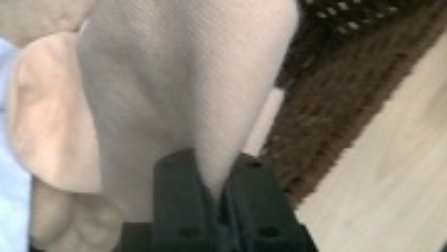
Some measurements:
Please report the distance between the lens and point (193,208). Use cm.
8.7 centimetres.

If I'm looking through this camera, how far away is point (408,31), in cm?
28.1 centimetres.

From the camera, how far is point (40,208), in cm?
27.8 centimetres.

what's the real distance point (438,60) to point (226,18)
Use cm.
36.7 centimetres.

